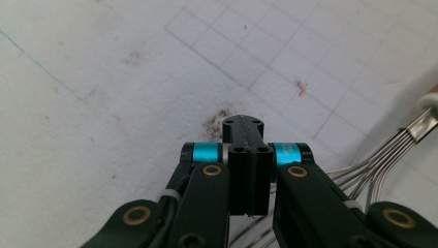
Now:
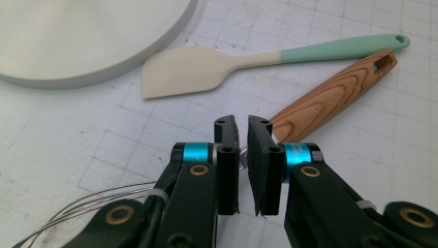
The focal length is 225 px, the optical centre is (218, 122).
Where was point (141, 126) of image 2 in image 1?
out of view
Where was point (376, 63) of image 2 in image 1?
out of view
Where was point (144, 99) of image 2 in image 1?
out of view
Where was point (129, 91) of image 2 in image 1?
out of view
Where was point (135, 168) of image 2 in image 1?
[220, 29]
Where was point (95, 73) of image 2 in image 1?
out of view
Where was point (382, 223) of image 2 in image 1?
on the gripper
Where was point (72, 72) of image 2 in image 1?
out of view
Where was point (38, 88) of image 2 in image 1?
out of view
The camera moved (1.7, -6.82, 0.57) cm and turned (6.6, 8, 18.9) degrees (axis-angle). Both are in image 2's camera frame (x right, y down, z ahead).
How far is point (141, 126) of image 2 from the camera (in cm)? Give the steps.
Match in image 1: out of view, so can't triangulate
Depth ~ 15.5 cm
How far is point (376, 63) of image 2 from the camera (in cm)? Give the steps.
Match in image 1: out of view, so can't triangulate
Depth ~ 16.0 cm
